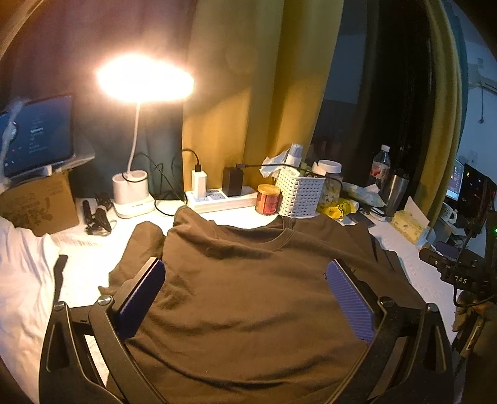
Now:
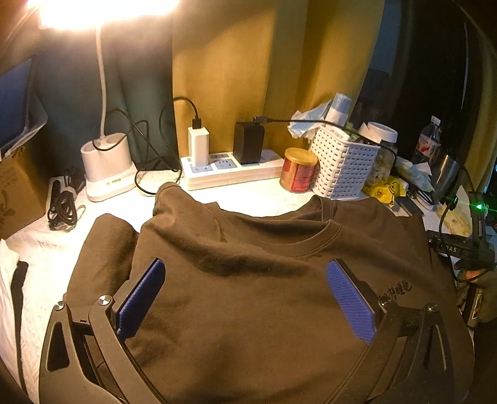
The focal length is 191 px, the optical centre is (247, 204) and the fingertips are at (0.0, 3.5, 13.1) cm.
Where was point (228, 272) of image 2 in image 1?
[223, 256]
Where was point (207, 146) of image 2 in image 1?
[205, 184]
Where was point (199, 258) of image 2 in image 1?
[206, 247]
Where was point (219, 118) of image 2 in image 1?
[213, 165]
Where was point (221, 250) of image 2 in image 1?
[218, 242]
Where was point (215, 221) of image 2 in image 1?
[213, 230]
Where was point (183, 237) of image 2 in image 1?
[196, 236]
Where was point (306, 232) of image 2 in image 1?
[271, 236]
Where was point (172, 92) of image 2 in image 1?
[182, 146]
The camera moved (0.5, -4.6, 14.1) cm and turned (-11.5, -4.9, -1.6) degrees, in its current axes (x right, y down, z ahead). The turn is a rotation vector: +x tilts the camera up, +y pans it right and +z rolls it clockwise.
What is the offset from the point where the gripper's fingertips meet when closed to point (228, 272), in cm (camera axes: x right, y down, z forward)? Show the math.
Match in image 1: (223, 256)
Lens distortion: small
Corrected for the turn = (223, 256) rotated by (11.5, 4.9, 1.6) degrees = (239, 216)
Disparity in y = 216 - 272 = -56 px
Pixels from centre = 216 - 204 = 12 px
Depth = (focal length · move down - pixels from centre · move ahead) / disparity = (191 · (-4.6) - 12 · 14.1) / (-56) = (-878.6 - 169.2) / (-56) = -1047.8 / (-56) = 18.7 cm
Right of the camera ≈ -1.9 cm
Down from the camera ≈ 7.0 cm
Offset = (right, down, depth) - fingertips = (-1.9, 7.0, 18.7) - (0.0, 3.5, 13.1) = (-1.9, 3.5, 5.6) cm
Between the fingers? no
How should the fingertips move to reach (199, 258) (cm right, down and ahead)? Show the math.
Match in image 1: (206, 247)
Lens distortion: small
Corrected for the turn = (206, 247) rotated by (11.5, 4.9, 1.6) degrees = (223, 207)
Disparity in y = 207 - 258 = -51 px
Pixels from centre = 207 - 204 = 3 px
Depth = (focal length · move down - pixels from centre · move ahead) / disparity = (191 · (-4.6) - 3 · 14.1) / (-51) = (-878.6 - 42.3) / (-51) = -920.9 / (-51) = 18.1 cm
Right of the camera ≈ -4.7 cm
Down from the camera ≈ 5.4 cm
Offset = (right, down, depth) - fingertips = (-4.7, 5.4, 18.1) - (0.0, 3.5, 13.1) = (-4.7, 1.9, 5.0) cm
Between the fingers? no
